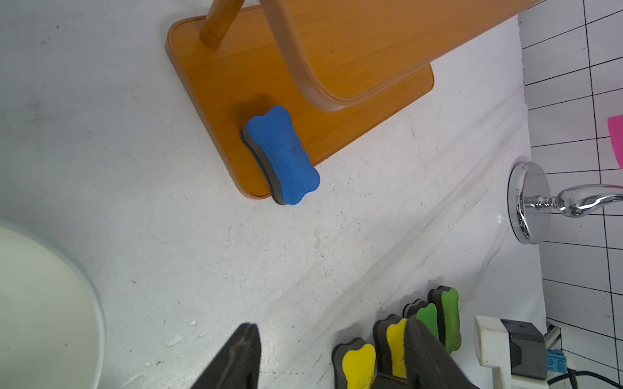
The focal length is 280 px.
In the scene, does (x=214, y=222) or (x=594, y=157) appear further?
(x=594, y=157)

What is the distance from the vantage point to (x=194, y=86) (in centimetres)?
20.4

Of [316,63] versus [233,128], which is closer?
[316,63]

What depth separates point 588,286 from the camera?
1.839 ft

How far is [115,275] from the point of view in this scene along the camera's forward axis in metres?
0.186

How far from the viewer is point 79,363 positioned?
0.136 meters

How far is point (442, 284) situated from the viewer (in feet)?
1.233

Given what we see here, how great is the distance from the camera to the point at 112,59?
0.184 metres

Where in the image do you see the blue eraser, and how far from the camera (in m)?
[280, 155], 0.214 m

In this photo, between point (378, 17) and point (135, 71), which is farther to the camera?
point (135, 71)

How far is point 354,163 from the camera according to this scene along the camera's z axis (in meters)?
0.296

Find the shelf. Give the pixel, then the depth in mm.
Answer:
(214,75), 211 mm

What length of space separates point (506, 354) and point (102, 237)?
30.2cm

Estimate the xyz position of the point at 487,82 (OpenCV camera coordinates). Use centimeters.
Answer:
(30.8, -18.4, 46.3)

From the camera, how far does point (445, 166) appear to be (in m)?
0.387

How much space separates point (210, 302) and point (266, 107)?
0.150 m

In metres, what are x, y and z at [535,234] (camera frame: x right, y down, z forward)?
(0.412, 0.067, 0.501)

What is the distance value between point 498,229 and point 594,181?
0.267 meters

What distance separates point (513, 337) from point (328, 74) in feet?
0.810
